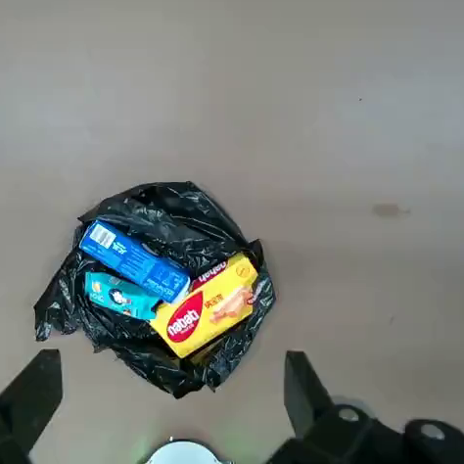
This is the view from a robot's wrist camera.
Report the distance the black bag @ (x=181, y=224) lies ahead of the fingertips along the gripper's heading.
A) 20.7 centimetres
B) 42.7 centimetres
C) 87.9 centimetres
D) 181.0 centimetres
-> B
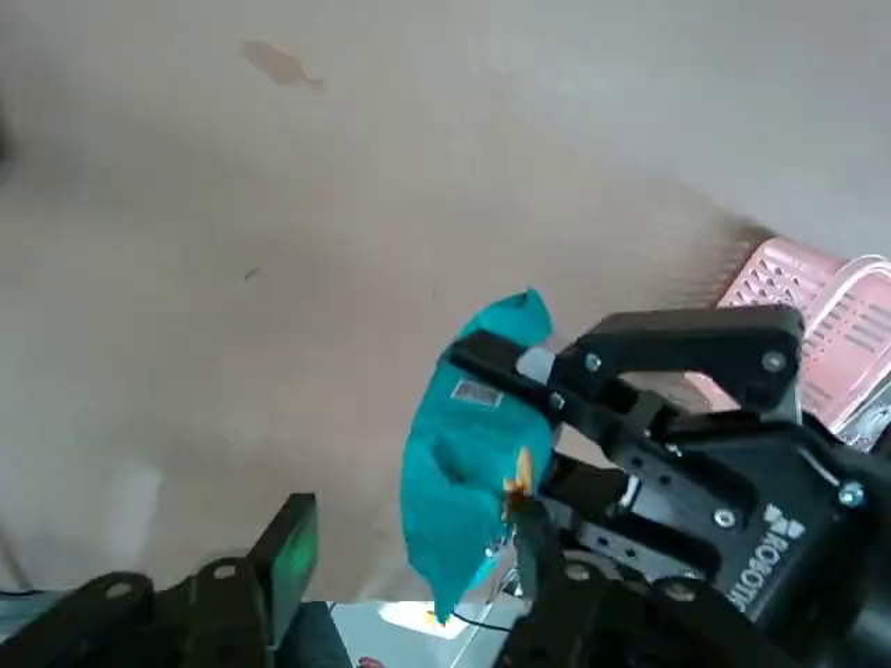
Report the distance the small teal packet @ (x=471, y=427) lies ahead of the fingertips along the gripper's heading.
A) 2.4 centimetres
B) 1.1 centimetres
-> A
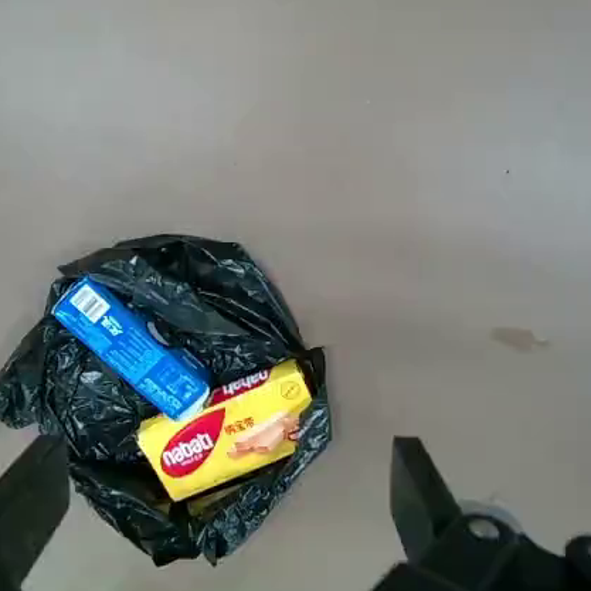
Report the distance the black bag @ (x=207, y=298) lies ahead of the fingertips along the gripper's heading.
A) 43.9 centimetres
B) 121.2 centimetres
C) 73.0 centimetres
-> A
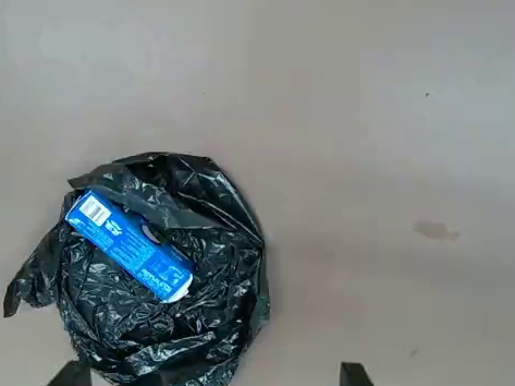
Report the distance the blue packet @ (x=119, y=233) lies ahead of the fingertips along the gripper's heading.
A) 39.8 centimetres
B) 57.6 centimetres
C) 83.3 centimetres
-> A
